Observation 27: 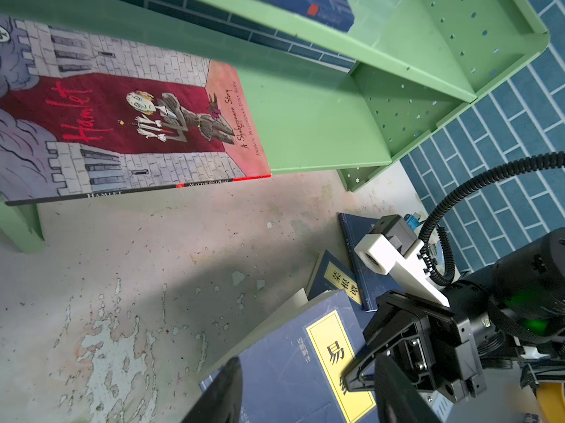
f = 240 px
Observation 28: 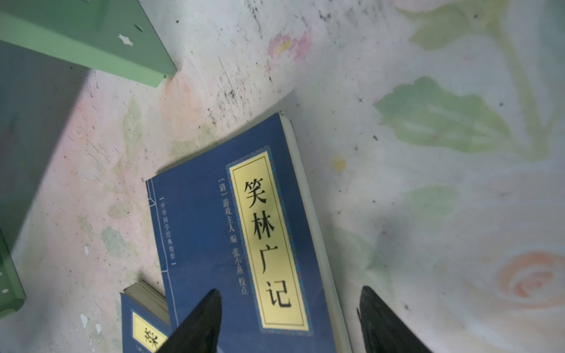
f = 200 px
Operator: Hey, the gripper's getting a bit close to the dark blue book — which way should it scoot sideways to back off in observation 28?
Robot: Right.
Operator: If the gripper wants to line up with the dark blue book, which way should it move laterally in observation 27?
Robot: Right.
